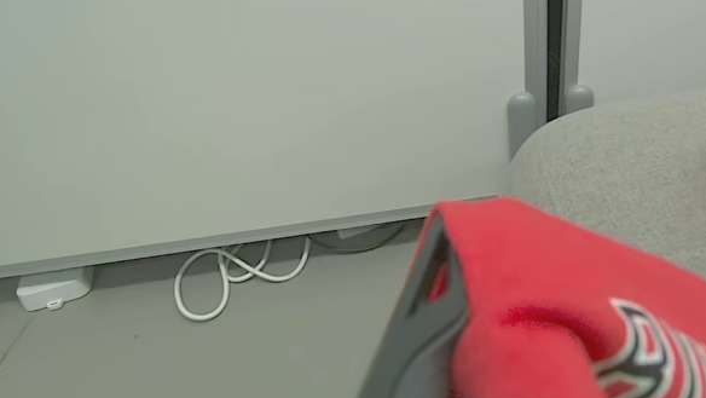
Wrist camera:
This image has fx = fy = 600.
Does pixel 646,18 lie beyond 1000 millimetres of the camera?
no
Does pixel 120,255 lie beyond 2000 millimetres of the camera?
no
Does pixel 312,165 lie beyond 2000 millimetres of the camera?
no
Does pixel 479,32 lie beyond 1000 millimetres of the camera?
no
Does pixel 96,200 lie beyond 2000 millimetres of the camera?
no
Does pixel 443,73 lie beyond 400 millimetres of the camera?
yes
